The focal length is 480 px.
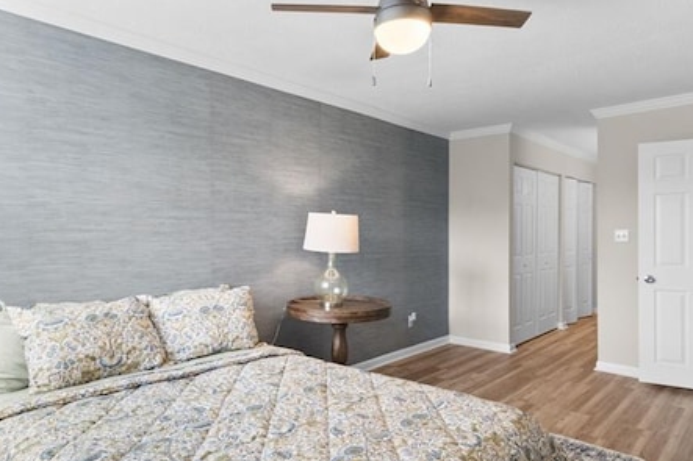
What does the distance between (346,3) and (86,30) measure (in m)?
1.40

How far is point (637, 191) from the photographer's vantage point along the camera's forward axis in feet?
13.9

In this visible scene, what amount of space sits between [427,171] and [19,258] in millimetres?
3850

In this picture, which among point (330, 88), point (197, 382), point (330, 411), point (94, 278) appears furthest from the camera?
point (330, 88)

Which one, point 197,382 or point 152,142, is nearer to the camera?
point 197,382

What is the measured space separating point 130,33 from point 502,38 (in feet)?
7.06

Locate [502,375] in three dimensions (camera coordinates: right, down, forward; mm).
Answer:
(1373, 1286, 4231)

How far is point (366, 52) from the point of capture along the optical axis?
3090 mm

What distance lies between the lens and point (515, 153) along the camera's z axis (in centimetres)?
522

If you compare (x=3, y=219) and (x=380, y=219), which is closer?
(x=3, y=219)

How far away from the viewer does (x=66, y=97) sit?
2.46m

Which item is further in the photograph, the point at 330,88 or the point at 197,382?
the point at 330,88

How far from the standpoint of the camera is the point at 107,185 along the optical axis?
2.61 metres

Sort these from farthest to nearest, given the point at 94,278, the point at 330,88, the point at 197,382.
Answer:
the point at 330,88 > the point at 94,278 > the point at 197,382

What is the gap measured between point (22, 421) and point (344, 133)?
3.13m

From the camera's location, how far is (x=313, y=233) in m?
3.33

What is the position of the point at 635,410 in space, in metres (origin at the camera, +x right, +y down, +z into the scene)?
(2.06, 1.29, 3.45)

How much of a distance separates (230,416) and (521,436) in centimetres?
103

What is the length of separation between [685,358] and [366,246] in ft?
8.89

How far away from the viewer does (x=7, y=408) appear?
5.61 ft

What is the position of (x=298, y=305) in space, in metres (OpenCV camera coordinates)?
(-0.34, 0.53, 3.32)

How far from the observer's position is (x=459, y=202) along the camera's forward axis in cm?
542

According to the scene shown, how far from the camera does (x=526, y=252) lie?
5.51m
